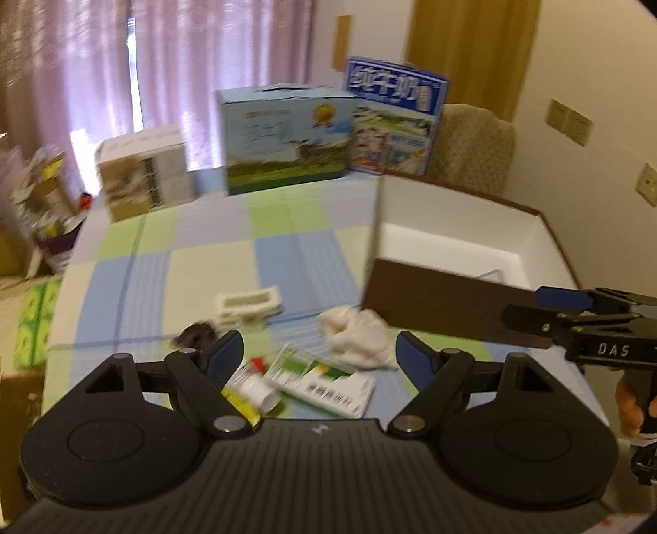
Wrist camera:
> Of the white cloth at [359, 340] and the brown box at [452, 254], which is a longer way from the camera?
The brown box is the farther one.
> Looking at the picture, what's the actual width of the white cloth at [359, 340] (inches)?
I'd say 3.0 inches.
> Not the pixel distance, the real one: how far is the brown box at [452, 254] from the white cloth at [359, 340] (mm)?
It's about 307 millimeters.
